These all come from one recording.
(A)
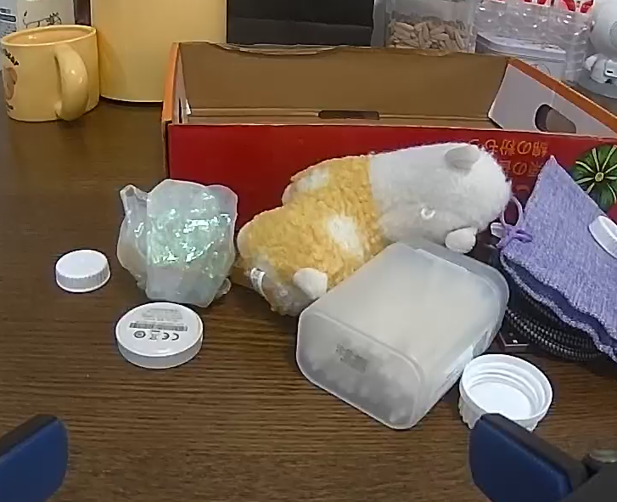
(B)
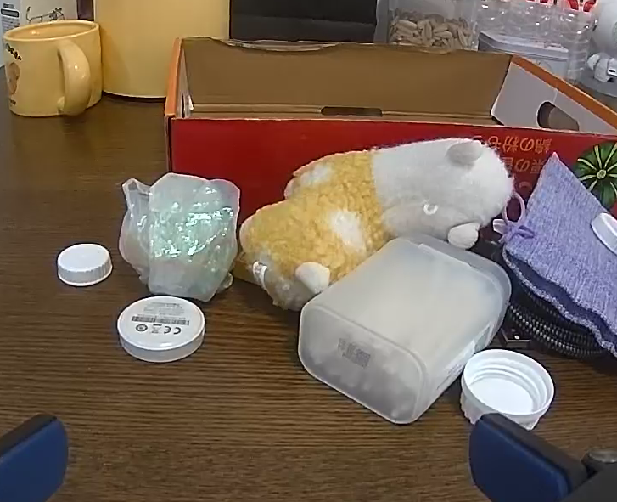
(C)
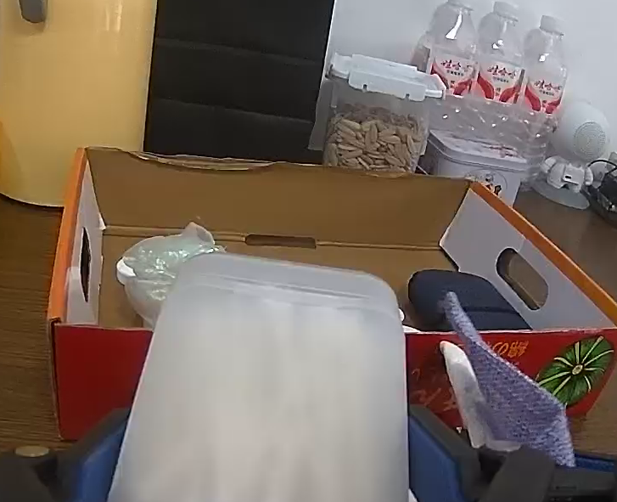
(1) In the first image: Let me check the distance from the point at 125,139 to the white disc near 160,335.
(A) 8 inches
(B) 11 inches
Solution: B
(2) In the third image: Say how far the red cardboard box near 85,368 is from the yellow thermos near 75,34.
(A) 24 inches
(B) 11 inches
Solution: B
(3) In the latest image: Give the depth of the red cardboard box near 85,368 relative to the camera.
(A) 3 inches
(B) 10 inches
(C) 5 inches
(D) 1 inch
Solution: B
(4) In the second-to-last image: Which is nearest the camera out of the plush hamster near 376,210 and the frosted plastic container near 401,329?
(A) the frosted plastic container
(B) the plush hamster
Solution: A
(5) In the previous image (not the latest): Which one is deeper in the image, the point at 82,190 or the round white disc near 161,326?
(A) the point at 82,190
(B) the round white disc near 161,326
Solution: A
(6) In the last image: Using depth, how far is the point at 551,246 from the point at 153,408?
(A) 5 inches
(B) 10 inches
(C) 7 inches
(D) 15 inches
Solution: D
